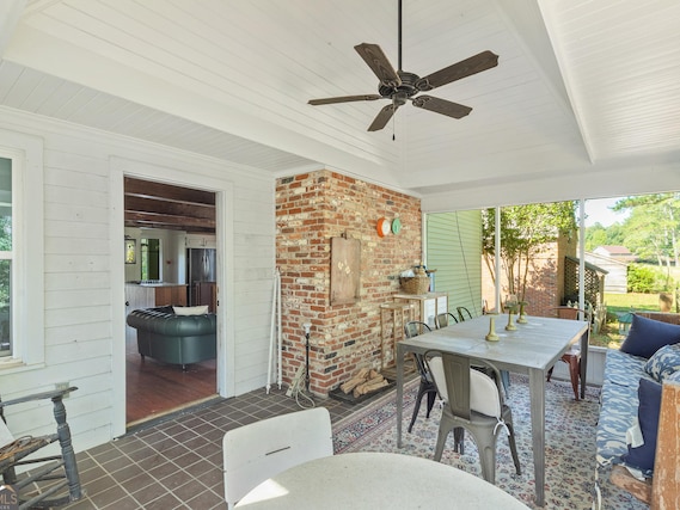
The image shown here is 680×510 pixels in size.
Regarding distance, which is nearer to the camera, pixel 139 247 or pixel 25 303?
pixel 25 303

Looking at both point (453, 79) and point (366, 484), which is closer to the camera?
point (366, 484)

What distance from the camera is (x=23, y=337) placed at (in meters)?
2.34

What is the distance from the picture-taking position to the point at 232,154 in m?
3.36

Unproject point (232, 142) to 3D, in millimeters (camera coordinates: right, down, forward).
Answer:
(-944, -980, 3032)

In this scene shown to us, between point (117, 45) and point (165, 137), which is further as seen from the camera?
point (165, 137)

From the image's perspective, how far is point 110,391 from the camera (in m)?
2.76

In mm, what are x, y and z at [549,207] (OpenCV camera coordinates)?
(2746, -629, 4764)

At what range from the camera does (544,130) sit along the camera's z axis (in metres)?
4.01

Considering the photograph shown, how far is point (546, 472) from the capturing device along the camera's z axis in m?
2.52

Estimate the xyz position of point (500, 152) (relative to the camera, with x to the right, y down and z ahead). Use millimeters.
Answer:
(1959, -1262, 4416)

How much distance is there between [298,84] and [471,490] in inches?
127

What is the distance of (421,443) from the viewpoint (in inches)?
112

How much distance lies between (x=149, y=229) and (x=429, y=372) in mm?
9110

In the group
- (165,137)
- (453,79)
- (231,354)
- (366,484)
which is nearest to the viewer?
(366,484)

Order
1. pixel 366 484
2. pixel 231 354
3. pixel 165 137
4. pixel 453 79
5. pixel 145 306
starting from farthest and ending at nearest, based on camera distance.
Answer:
1. pixel 145 306
2. pixel 231 354
3. pixel 165 137
4. pixel 453 79
5. pixel 366 484

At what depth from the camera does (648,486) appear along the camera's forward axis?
1.74m

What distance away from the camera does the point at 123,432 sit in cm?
283

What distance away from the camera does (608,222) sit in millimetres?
4350

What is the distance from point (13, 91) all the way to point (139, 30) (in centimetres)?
85

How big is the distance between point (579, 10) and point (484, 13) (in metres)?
1.63

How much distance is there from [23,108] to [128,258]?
24.8ft

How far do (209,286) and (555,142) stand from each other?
7.88 meters
